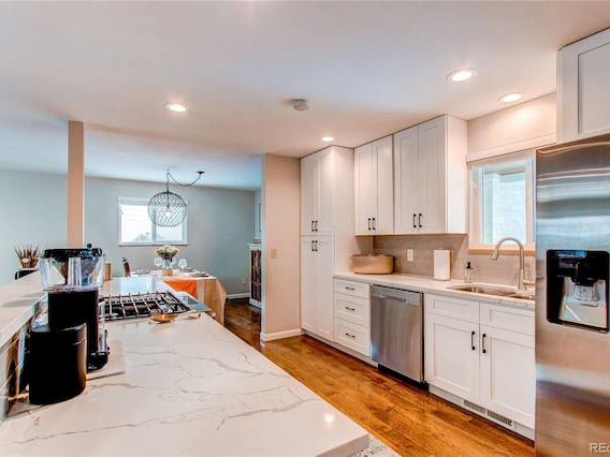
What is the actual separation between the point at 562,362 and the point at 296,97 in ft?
7.55

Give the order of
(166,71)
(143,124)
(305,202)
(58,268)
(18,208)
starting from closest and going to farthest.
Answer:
(58,268), (166,71), (143,124), (305,202), (18,208)

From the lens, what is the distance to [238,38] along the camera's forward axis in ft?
5.88

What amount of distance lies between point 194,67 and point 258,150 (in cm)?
206

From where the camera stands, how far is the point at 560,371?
166 cm

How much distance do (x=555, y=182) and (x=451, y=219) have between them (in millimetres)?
1235

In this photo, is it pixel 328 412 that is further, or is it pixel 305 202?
pixel 305 202

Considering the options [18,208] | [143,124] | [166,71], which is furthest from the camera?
[18,208]

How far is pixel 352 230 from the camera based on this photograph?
4.03 metres

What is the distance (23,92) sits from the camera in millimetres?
2501

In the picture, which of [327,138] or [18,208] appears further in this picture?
[18,208]

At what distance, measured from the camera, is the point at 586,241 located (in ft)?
5.11

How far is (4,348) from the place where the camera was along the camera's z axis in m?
0.88

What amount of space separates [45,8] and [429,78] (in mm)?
2100

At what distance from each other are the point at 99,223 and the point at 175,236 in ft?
4.26

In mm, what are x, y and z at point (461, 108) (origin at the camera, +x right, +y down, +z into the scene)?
(1278, -978, 2729)

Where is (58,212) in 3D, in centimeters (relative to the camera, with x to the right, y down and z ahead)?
(-412, -26, 582)

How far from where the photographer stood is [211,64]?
2076 mm

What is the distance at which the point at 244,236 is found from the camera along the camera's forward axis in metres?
7.49

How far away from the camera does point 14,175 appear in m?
5.55

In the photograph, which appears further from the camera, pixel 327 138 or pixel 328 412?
pixel 327 138

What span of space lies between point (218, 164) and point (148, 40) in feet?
10.4

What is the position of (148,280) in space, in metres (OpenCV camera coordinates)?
(-1.52, 0.51, 3.35)
